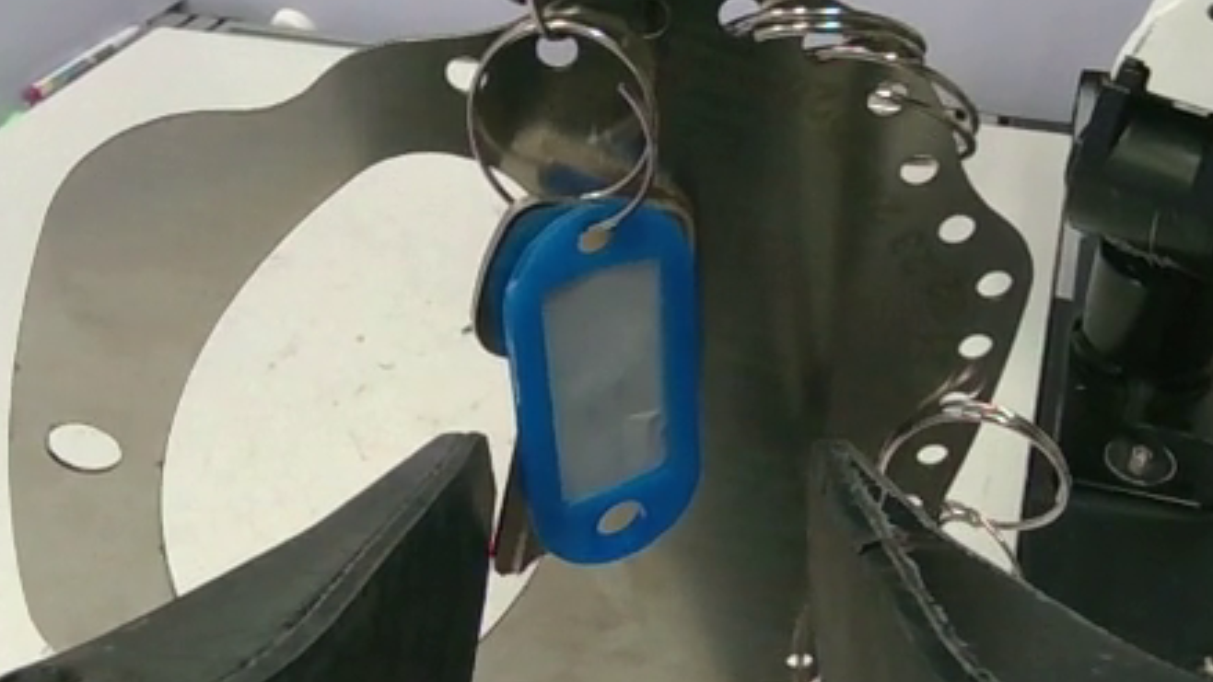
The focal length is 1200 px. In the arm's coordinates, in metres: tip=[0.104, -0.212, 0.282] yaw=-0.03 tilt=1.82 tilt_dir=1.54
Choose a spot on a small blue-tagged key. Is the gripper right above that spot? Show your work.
Small blue-tagged key: pixel (600, 294)
Spot straight below the gripper: (645, 459)
Offset right in the picture ≈ -0.003 m
Offset up in the picture ≈ -0.011 m (measured parallel to the ground, though from here the point appears above the landing spot)
Picture right, in the arm's axes = (cos(yaw), sin(yaw)) = (cos(-0.03), sin(-0.03)) = (1.000, -0.030)
Picture up, in the arm's axes = (-sin(yaw), cos(yaw)) = (0.030, 1.000)
Move = offset right × picture right + offset up × picture up = -0.003 × (1.000, -0.030) + (-0.011) × (0.030, 1.000) = (-0.003, -0.011) m
New position = tip + move = (0.104, -0.212) + (-0.003, -0.011) = (0.101, -0.223) m
Distance to move = √((-0.003)² + (-0.011)²) = 0.011 m
Lined up (within 0.02 m)? 0.011 < 0.02, so yes
